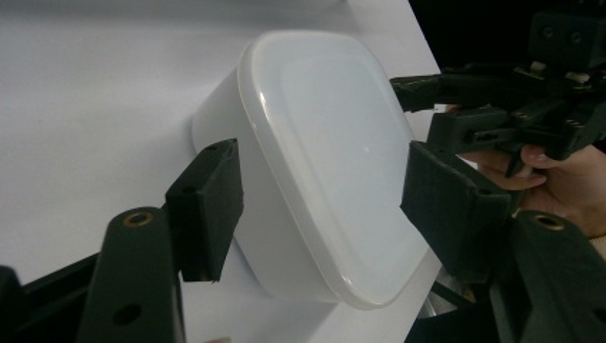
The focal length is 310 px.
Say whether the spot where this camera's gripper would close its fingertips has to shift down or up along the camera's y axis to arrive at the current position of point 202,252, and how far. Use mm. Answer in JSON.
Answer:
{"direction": "down", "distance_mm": 24}

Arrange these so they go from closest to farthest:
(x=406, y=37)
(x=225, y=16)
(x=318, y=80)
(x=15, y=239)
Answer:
1. (x=15, y=239)
2. (x=318, y=80)
3. (x=225, y=16)
4. (x=406, y=37)

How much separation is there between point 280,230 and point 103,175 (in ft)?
0.249

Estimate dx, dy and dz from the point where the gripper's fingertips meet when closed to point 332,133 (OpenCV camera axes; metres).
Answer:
(0.008, -0.012, 0.029)

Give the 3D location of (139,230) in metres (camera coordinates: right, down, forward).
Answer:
(-0.035, 0.013, 0.066)

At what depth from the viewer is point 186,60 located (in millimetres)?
171

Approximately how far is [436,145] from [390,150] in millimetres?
27

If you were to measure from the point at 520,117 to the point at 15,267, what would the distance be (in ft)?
0.751

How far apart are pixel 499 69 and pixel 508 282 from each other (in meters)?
0.214

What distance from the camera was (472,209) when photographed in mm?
74

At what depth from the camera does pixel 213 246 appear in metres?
0.078

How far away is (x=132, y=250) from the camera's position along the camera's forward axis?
6.1 centimetres

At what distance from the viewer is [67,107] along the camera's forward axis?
0.405 feet

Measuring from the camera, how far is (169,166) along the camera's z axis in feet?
0.478

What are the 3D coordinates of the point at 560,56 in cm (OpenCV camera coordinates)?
(16.6, -7.4, 19.8)

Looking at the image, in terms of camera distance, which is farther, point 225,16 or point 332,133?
point 225,16

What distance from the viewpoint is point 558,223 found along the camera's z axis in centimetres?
6.8

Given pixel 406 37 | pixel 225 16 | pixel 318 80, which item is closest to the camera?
pixel 318 80

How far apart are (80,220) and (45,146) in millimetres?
31

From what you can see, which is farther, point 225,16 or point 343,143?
point 225,16

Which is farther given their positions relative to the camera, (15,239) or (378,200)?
(378,200)

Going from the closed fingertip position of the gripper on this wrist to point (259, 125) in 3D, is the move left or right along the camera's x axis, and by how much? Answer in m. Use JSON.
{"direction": "left", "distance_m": 0.021}

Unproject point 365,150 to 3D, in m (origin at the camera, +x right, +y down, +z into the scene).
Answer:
(0.030, -0.010, 0.151)

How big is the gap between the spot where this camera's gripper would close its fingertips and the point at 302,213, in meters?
0.022

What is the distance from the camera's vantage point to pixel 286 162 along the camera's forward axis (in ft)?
0.375

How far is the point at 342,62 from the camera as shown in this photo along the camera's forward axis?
6.26 inches

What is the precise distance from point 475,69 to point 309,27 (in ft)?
0.454
